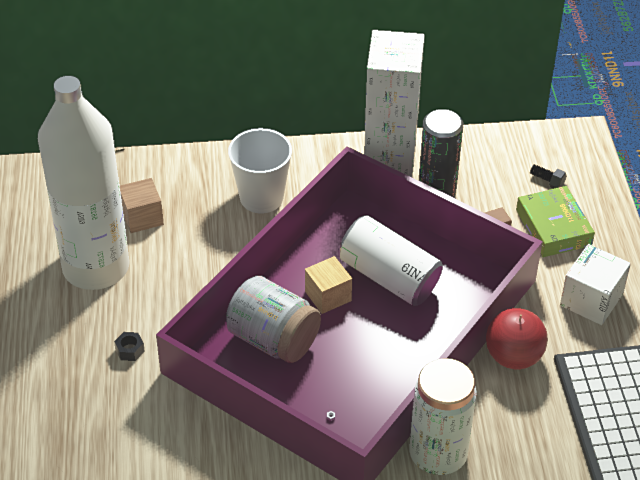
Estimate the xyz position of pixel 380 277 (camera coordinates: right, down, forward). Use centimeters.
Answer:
(7.6, 4.7, 184.1)

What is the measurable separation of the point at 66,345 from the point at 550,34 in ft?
3.305

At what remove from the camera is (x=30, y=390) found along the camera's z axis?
177.3 centimetres

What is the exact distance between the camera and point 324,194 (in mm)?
1949

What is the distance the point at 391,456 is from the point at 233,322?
0.254 metres

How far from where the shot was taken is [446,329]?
1.838 meters

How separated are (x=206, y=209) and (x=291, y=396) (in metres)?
0.338

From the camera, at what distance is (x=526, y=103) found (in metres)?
2.492

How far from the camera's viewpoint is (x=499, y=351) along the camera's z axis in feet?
5.784

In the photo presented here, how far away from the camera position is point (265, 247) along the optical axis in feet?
6.128

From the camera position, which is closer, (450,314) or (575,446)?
(575,446)

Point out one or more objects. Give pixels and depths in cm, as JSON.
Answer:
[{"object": "nut", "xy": [128, 340], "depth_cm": 181.6}, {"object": "box", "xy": [393, 98], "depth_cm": 189.4}]

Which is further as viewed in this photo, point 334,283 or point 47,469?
point 334,283

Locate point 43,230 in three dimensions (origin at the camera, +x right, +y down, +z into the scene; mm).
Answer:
(-370, -13, 1953)

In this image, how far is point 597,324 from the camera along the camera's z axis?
184.9 cm

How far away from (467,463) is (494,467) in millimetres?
32

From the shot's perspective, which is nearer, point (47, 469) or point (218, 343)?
point (47, 469)

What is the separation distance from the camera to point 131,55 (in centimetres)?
232.7
